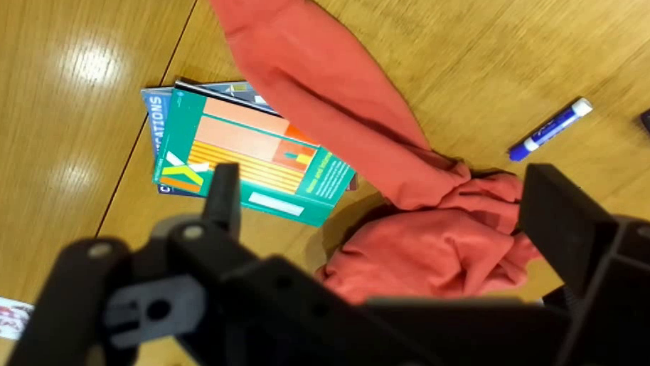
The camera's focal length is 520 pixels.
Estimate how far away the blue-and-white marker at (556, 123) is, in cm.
66.1
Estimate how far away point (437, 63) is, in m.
0.640
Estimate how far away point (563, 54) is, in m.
0.617
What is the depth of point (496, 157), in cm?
73.8
